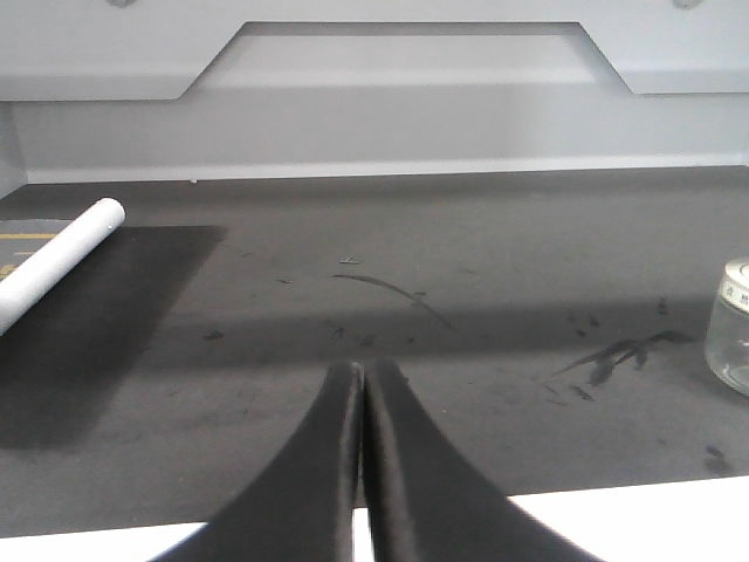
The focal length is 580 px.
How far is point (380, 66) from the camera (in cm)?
92.5
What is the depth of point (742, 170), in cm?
102.1
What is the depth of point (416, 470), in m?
0.077
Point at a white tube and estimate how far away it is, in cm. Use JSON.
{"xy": [21, 289], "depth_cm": 49.9}
